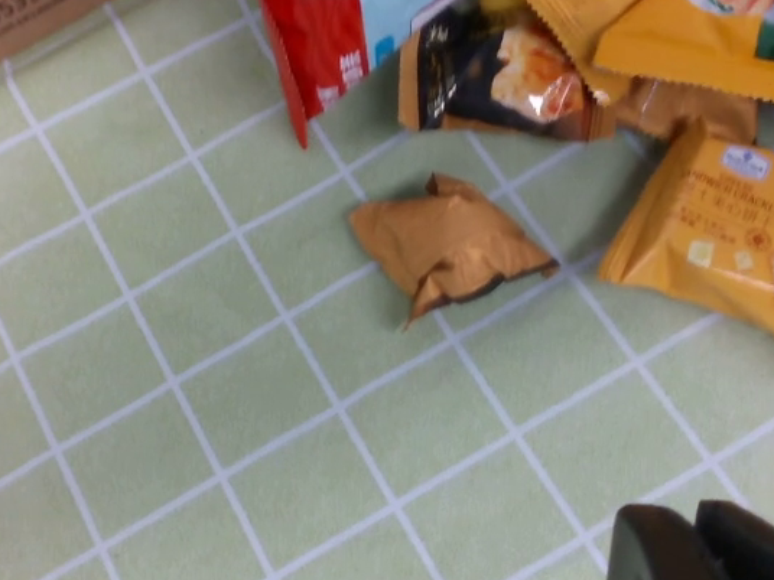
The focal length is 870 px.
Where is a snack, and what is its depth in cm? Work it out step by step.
Location: (712, 234)
Edges: (703, 305), (758, 149)
Size in the image = sqrt((758 - 703)^2 + (305 - 149)^2) = 165 px
True size: about 5.5 cm
Depth = focal length * true size / size in the image = 870 * 5.5 / 165 = 29.0 cm
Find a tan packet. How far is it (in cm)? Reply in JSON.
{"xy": [578, 15], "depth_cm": 30.1}
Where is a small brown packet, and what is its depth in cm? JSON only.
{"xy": [446, 245], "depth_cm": 29.1}
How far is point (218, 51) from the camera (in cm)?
36.2
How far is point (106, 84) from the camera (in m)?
0.364
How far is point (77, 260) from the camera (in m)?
0.342
